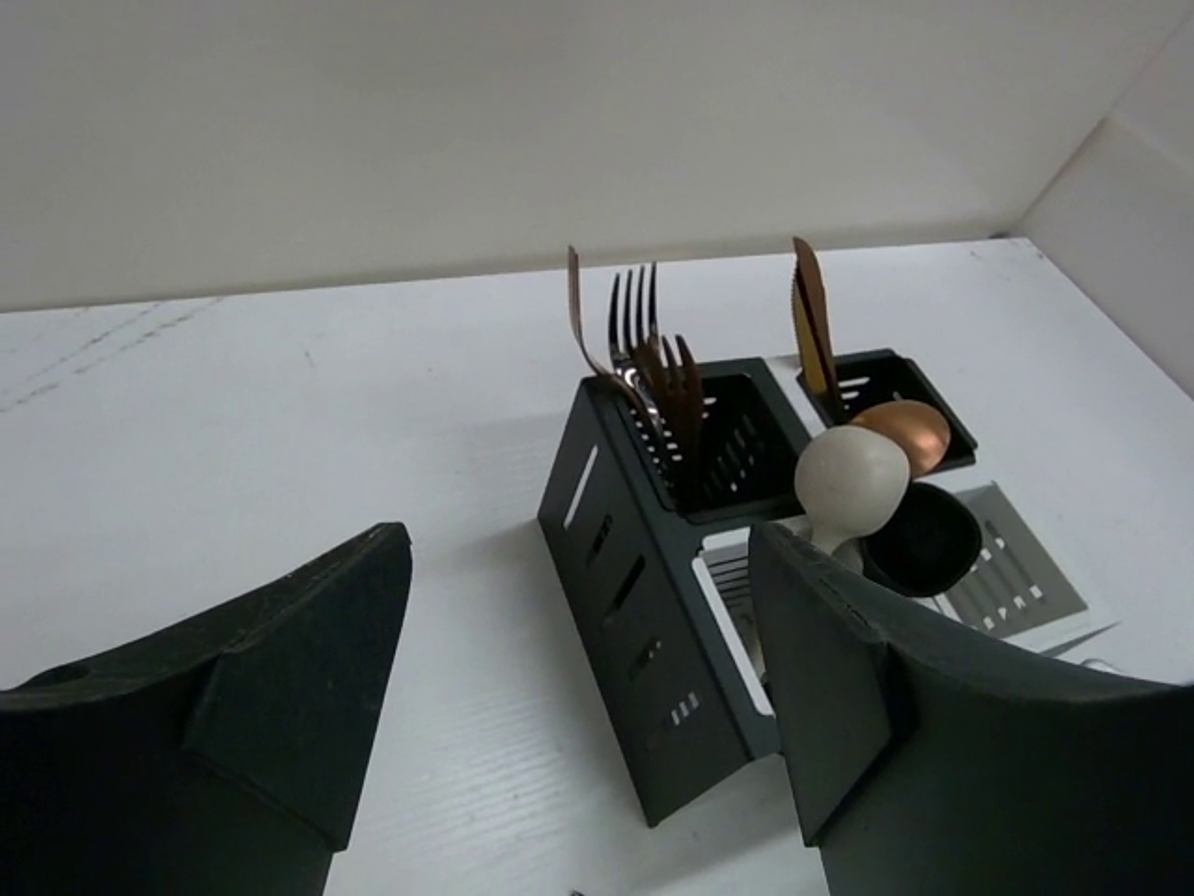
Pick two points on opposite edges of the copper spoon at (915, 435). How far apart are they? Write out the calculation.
True span ≈ 3.6 cm
Edges: (879, 405), (942, 457)
Span in the image = sqrt((942 - 879)^2 + (457 - 405)^2) = 82 px
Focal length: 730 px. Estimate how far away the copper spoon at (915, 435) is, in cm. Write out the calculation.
Depth = focal length * true span / span in the image = 730 * 3.6 / 82 = 32.0 cm
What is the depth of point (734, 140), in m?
0.574
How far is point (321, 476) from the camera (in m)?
0.436
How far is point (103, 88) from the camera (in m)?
0.374
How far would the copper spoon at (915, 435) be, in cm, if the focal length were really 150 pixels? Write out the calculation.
Depth = focal length * true span / span in the image = 150 * 3.6 / 82 = 6.6 cm
